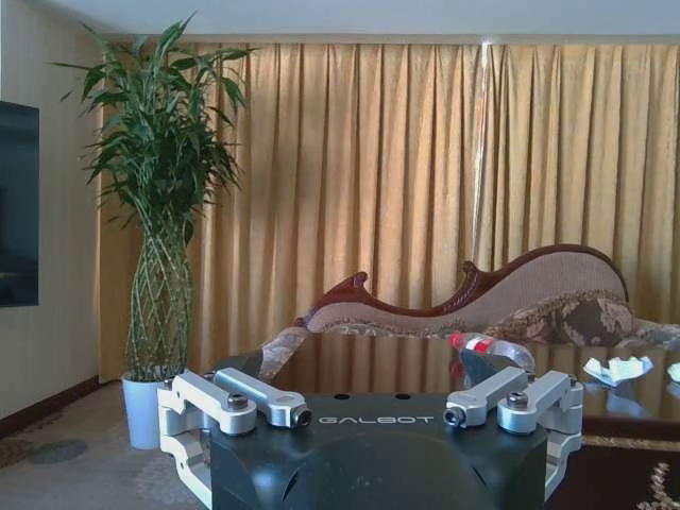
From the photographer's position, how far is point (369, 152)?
2.72m

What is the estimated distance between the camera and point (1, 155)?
73.64 inches

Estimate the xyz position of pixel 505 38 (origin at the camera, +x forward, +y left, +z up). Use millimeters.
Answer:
(2593, -1018, 1383)

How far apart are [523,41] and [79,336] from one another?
3.40m

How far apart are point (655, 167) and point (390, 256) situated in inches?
70.12

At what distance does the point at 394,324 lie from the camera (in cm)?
206.1

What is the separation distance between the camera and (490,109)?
8.751 ft

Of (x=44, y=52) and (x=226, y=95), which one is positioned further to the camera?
(x=226, y=95)

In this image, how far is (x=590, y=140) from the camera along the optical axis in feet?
8.77

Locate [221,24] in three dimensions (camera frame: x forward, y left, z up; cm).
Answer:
(241.6, 70.1, 136.9)

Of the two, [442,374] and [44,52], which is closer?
[442,374]

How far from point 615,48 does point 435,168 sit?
53.59 inches

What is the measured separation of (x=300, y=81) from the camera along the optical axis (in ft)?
9.00

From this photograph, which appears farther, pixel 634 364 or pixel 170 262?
pixel 170 262

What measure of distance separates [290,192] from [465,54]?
1429mm

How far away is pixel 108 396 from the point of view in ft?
8.76

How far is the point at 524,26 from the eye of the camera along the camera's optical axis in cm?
233.2
